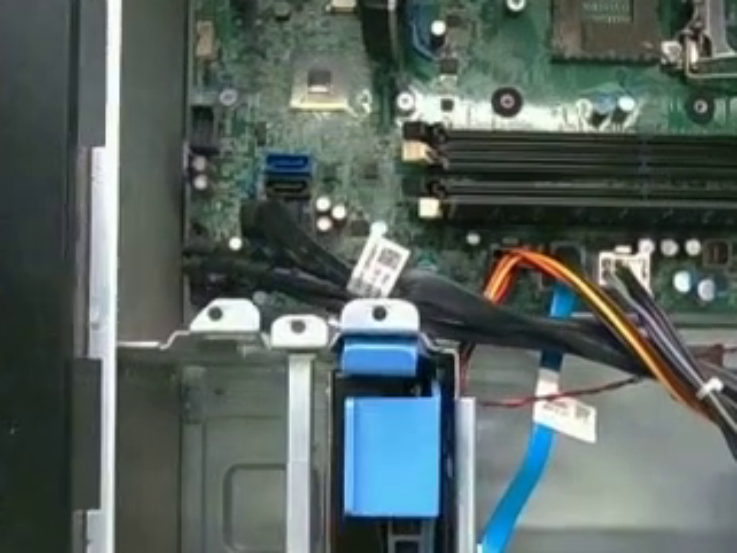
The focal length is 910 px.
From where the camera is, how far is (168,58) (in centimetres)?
32.5

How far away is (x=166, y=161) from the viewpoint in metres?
0.320

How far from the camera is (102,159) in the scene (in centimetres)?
20.0

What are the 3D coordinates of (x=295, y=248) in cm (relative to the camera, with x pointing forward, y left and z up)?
(29.3, 2.3, 0.8)

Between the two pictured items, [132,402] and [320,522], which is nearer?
[320,522]

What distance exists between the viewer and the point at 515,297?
0.319 metres

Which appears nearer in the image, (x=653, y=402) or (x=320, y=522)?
(x=320, y=522)

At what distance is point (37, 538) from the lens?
18.4 centimetres

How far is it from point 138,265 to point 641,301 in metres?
0.159

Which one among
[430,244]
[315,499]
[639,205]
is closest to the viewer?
[315,499]

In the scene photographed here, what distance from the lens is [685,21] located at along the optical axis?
35.2 cm

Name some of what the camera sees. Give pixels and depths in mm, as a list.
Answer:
- drive cage [237,501]: 353 mm
- board [616,17]: 354 mm

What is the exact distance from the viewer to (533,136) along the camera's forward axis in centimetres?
34.3

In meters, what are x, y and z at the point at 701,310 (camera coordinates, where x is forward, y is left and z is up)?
(0.341, -0.128, -0.013)

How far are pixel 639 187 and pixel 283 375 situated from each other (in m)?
0.153

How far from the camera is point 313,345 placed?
202mm

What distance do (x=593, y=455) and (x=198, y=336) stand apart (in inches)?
7.92

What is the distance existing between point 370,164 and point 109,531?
0.193 metres
